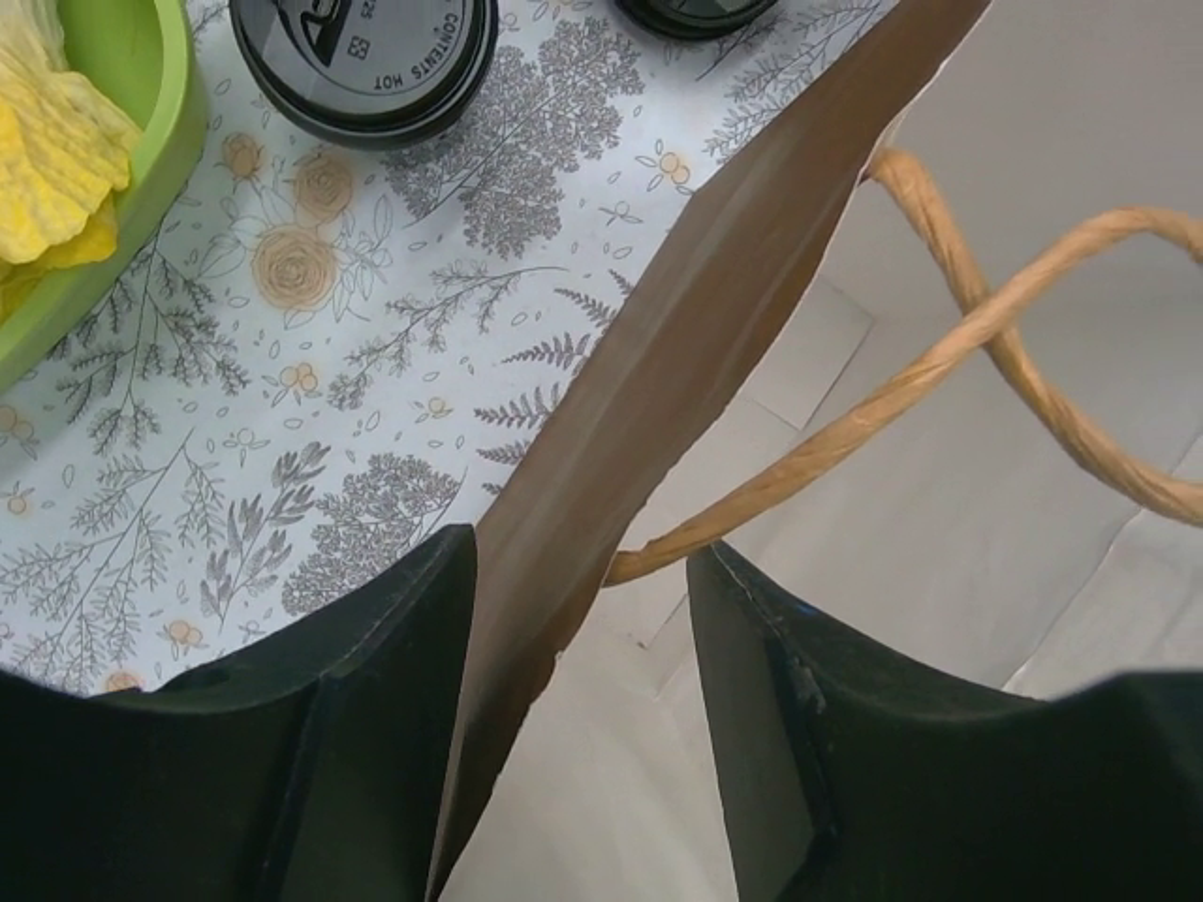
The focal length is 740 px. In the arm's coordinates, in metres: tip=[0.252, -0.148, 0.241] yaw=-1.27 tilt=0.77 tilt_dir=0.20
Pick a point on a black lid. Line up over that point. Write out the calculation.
Black lid: pixel (369, 74)
Where the gripper would land: (545, 445)
Offset right in the picture ~ -0.062 m
Offset up in the picture ~ 0.135 m
Picture right, in the arm's axes = (cos(yaw), sin(yaw)) = (cos(-1.27), sin(-1.27)) = (0.296, -0.955)
Picture up, in the arm's axes = (-sin(yaw), cos(yaw)) = (0.955, 0.296)
Move = offset right * picture right + offset up * picture up = -0.062 * (0.296, -0.955) + 0.135 * (0.955, 0.296) = (0.111, 0.099) m
Goal = tip + move = (0.252, -0.148) + (0.111, 0.099) = (0.363, -0.049) m
Length of the move = sqrt(0.111**2 + 0.099**2) = 0.149 m
Lined up before moving (within 0.02 m)? 0.149 >= 0.02, so no
